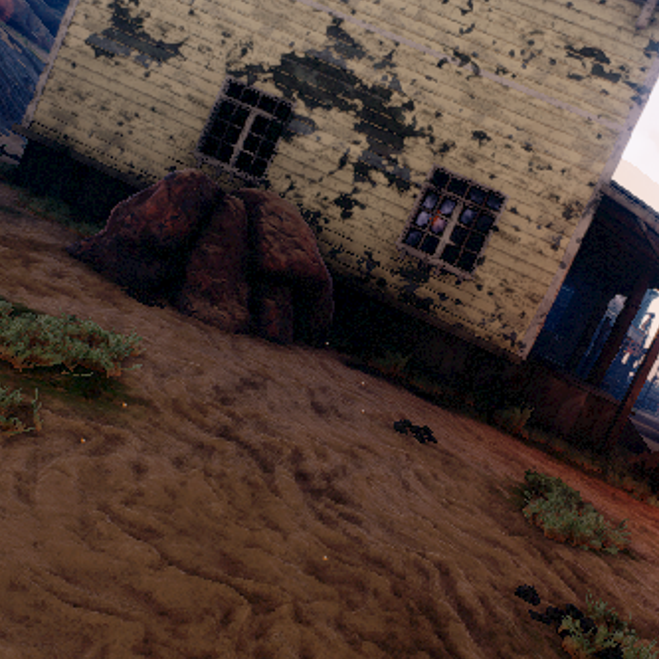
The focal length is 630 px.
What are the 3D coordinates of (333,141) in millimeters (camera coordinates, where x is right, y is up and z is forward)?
(123, 3229, 10934)

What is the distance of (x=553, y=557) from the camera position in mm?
4588

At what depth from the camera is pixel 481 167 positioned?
1026 cm

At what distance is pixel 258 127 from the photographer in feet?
52.5

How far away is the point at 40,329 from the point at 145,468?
5.98 ft

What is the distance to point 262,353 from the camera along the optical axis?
7225 mm

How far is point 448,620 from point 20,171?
483 inches

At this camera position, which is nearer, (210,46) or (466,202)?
(466,202)

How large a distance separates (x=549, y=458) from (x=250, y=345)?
4388 mm

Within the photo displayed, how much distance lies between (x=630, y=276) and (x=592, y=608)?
11.9m

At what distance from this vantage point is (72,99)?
1220 cm

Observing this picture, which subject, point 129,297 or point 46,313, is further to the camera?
point 129,297

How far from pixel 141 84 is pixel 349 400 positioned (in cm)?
799

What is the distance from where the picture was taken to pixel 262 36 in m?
11.2

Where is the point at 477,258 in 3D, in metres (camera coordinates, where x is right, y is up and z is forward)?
(2.51, 1.19, 10.32)

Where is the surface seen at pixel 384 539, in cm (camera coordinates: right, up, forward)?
(35, -125, 375)

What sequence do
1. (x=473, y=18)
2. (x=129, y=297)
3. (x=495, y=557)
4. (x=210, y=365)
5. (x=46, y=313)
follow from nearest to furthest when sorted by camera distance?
(x=495, y=557) < (x=46, y=313) < (x=210, y=365) < (x=129, y=297) < (x=473, y=18)

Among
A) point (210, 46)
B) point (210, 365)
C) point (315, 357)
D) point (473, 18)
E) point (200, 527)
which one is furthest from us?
point (210, 46)

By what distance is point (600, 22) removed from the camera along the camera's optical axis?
974cm

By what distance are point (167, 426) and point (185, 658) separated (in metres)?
2.03

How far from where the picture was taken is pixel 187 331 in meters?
6.78

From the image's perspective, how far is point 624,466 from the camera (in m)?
10.2

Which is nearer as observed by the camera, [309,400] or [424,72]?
[309,400]
